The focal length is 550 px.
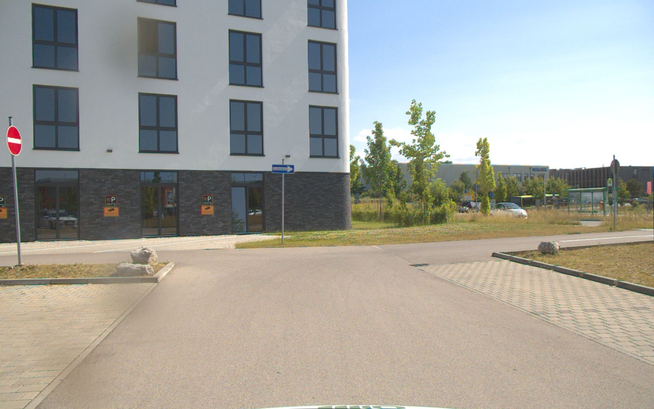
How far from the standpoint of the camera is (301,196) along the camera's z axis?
27623mm

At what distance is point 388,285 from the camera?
416 inches

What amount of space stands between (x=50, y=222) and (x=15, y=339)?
59.8 feet

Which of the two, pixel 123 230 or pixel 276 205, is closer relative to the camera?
pixel 123 230

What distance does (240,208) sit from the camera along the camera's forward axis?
26751 millimetres

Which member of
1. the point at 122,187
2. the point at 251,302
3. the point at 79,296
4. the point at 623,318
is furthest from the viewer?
the point at 122,187

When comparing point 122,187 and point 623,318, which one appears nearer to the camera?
point 623,318

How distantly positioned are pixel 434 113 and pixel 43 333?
2764cm

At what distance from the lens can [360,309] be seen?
319 inches

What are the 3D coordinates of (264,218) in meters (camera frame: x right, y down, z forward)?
(-3.34, 0.80, 26.89)

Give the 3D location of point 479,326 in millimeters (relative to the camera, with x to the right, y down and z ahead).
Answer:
(1892, 1528, 7061)

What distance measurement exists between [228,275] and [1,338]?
5727 millimetres

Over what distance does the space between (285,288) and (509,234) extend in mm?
13800

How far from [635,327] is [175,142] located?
21.8 m

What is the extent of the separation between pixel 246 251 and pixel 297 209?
9916mm

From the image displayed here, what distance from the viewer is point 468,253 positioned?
16276mm

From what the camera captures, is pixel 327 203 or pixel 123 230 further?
pixel 327 203

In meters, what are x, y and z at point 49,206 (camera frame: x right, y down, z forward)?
(-11.74, 0.19, 22.82)

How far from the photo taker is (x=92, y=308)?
26.8 ft

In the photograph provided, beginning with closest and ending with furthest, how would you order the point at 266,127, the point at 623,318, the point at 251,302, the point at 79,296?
the point at 623,318
the point at 251,302
the point at 79,296
the point at 266,127

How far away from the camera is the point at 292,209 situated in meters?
27.4

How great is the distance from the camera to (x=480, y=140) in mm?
41640

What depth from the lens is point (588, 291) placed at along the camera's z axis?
379 inches
